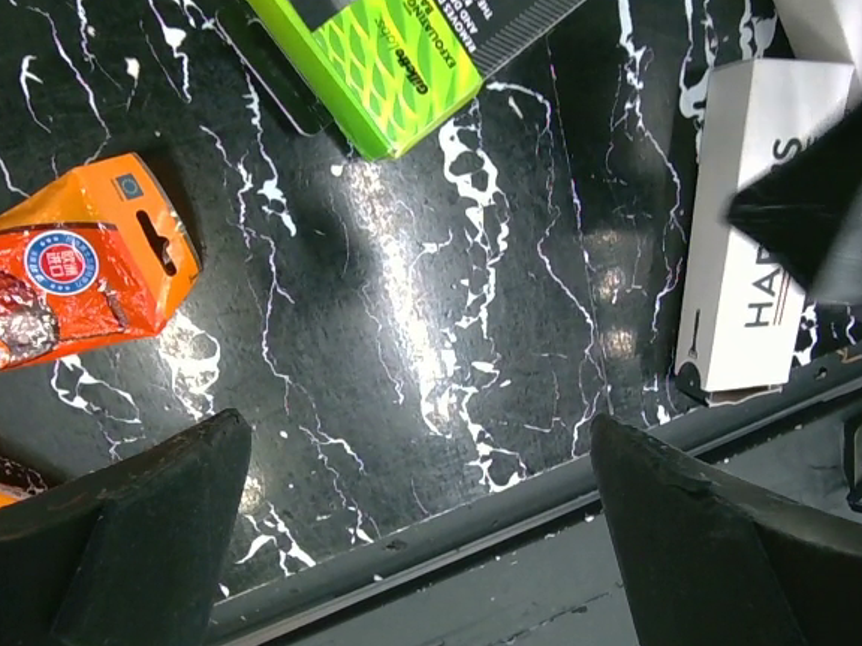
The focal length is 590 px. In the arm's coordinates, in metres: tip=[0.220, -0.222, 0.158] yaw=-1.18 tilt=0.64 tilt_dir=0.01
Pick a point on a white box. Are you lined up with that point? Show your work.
White box: at (766, 105)
Where the gripper would land, going straight down: (346, 312)
Gap right in the image ≈ 0.196 m
Gap up in the image ≈ 0.101 m
Image right, in the arm's axes = (cos(yaw), sin(yaw)) = (cos(-1.18), sin(-1.18)) = (0.381, -0.925)
Image up, in the arm's axes = (-sin(yaw), cos(yaw)) = (0.925, 0.381)
Move = gap right · image right + gap up · image up = 0.196 · (0.381, -0.925) + 0.101 · (0.925, 0.381) = (0.168, -0.143) m
New position = tip + move = (0.220, -0.222) + (0.168, -0.143) = (0.388, -0.365) m
Length of the move = √(0.168² + (-0.143)²) = 0.221 m
Lined up (within 0.02 m)? 0.221 ≥ 0.02, so no
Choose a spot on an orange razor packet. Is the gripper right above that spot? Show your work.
Orange razor packet: at (89, 266)
Where the gripper would land, going straight down: (346, 312)
Gap right in the image ≈ -0.105 m
Gap up in the image ≈ 0.028 m
Image right, in the arm's axes = (cos(yaw), sin(yaw)) = (cos(-1.18), sin(-1.18)) = (0.381, -0.925)
Image up, in the arm's axes = (-sin(yaw), cos(yaw)) = (0.925, 0.381)
Move = gap right · image right + gap up · image up = -0.105 · (0.381, -0.925) + 0.028 · (0.925, 0.381) = (-0.014, 0.108) m
New position = tip + move = (0.220, -0.222) + (-0.014, 0.108) = (0.206, -0.114) m
Length of the move = √((-0.014)² + 0.108²) = 0.109 m
Lined up (within 0.02 m)? 0.109 ≥ 0.02, so no
